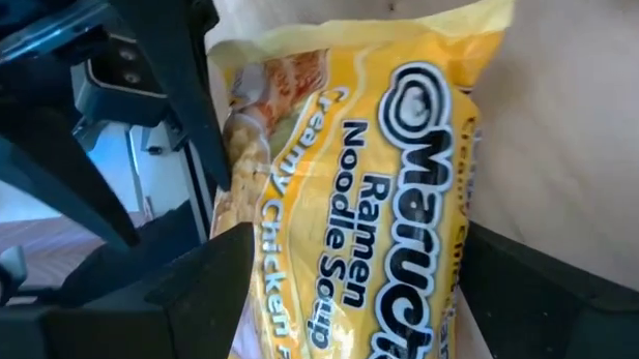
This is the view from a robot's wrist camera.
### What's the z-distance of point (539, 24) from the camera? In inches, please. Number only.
3.6

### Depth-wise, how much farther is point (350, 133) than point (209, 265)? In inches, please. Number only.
0.8

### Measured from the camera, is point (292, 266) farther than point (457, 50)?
Yes

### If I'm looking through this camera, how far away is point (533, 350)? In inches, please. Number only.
2.8

